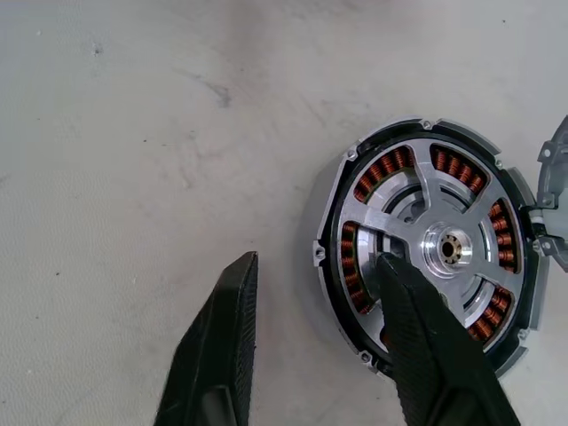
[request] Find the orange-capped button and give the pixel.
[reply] I'd need a view that shows the orange-capped button, and this one doesn't.
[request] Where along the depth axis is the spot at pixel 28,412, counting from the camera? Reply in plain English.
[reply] The spot at pixel 28,412 sits about 3.9 in away.
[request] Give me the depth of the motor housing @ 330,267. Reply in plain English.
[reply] Roughly 4.2 in.
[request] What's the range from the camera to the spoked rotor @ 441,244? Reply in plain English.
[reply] 4.6 in.
